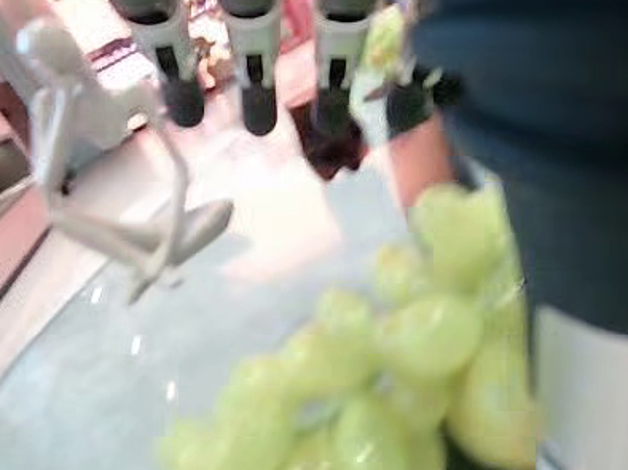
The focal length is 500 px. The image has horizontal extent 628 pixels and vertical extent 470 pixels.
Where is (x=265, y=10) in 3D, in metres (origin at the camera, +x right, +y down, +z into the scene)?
(-0.014, -0.062, 0.139)

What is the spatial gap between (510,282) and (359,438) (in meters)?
0.06

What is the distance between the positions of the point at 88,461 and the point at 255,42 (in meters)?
0.23

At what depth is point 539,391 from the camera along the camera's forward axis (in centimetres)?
7.6

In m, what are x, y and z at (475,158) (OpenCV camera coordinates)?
(0.020, -0.009, 0.062)

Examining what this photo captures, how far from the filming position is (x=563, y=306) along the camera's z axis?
6.4 cm

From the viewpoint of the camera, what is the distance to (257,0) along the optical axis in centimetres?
12.9

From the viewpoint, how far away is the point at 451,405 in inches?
5.63

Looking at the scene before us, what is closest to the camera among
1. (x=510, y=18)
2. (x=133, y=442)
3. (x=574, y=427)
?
(x=510, y=18)

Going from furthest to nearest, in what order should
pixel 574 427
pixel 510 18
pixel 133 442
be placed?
1. pixel 133 442
2. pixel 574 427
3. pixel 510 18

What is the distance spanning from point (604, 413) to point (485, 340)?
7.4 cm

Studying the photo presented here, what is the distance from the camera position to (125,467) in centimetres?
23.9

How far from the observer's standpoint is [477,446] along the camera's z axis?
0.14 meters

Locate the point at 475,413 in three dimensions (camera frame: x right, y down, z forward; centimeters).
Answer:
(4.3, 4.8, 13.5)

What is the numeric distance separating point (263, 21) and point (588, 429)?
12.7 cm

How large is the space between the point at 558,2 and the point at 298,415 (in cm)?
11.9

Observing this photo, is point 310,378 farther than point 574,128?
Yes

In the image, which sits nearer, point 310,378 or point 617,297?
point 617,297

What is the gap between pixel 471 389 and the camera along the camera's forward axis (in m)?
0.14

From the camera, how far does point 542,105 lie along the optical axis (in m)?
0.05

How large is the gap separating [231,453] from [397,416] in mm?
48

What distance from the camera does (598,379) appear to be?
6.5 cm

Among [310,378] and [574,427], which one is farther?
[310,378]
